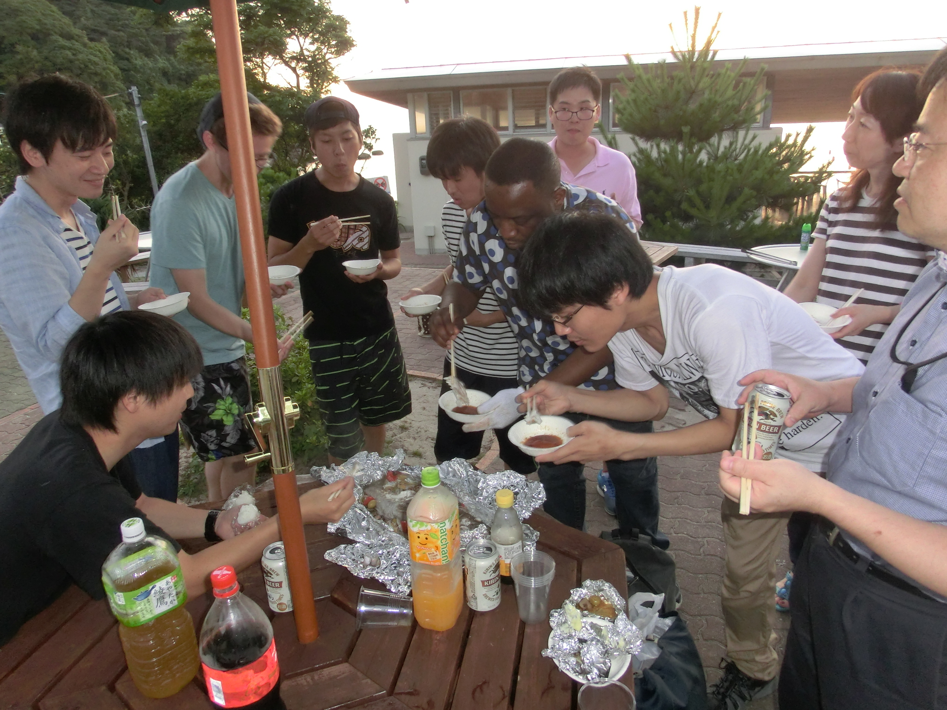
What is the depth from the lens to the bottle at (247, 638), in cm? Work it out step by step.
Edge pixels: (223, 565), (248, 709)
Actual span across the view ≈ 21.0 cm
Span in the image = √((248 - 223)² + (709 - 565)²) = 146 px
Focal length ≈ 660 px
Depth = focal length × actual span / span in the image = 660 × 21.0 / 146 = 94.9 cm
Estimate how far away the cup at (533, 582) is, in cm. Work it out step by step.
Edge pixels: (533, 551), (533, 623)
Actual span across the view ≈ 13.3 cm
Span in the image = 623 - 551 = 72 px
Depth = focal length × actual span / span in the image = 660 × 13.3 / 72 = 121.9 cm
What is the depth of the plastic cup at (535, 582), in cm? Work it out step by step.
Edge pixels: (534, 551), (534, 623)
Actual span across the view ≈ 13.3 cm
Span in the image = 623 - 551 = 72 px
Depth = focal length × actual span / span in the image = 660 × 13.3 / 72 = 121.9 cm
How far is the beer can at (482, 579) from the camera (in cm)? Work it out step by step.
Edge pixels: (480, 539), (484, 611)
Actual span across the view ≈ 13.9 cm
Span in the image = √((484 - 480)² + (611 - 539)²) = 72 px
Depth = focal length × actual span / span in the image = 660 × 13.9 / 72 = 127.4 cm
